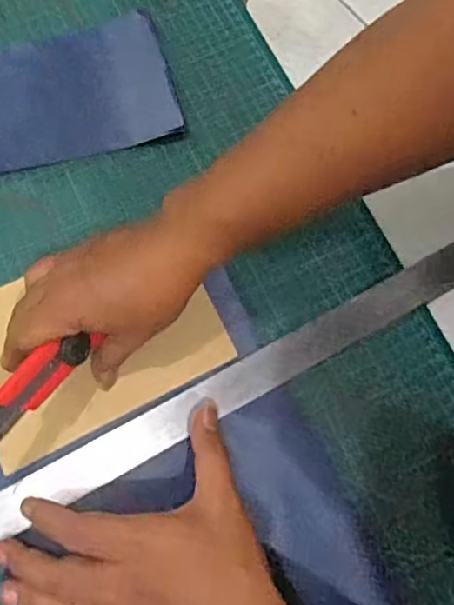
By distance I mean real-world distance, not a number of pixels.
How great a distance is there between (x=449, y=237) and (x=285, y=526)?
0.251m

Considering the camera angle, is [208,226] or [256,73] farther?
[256,73]

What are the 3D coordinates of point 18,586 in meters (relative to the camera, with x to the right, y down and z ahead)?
(-0.132, 0.168, 0.379)

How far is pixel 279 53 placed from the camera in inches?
19.11

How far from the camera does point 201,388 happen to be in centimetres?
43.3

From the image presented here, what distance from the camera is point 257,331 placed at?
17.64 inches

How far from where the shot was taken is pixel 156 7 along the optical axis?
1.509 ft

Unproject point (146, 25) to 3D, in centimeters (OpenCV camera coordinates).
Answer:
(-6.8, -24.1, 45.1)

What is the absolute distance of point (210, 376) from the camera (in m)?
0.435

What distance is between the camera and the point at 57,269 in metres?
0.352

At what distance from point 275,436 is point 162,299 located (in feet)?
0.497

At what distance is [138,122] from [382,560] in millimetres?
354

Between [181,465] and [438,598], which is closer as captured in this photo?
[181,465]

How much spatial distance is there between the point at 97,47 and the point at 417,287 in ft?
1.063

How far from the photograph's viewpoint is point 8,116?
1.389 feet

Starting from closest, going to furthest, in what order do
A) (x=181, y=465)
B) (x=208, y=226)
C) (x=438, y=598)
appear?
(x=208, y=226)
(x=181, y=465)
(x=438, y=598)

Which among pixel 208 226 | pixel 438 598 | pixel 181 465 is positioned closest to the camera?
pixel 208 226

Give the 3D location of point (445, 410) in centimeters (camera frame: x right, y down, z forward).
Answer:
(14.9, 6.7, 47.2)

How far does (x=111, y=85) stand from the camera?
44.4 cm

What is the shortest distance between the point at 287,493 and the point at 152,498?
3.82 inches

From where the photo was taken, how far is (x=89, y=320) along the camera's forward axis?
350mm

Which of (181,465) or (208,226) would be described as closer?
(208,226)

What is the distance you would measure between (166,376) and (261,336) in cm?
7.6
